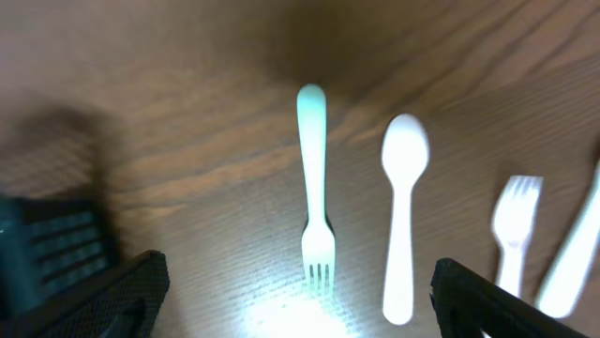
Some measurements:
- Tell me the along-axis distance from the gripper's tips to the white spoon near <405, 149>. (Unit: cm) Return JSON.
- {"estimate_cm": 14.7}
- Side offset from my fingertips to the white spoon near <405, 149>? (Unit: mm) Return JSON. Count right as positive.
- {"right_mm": 82}
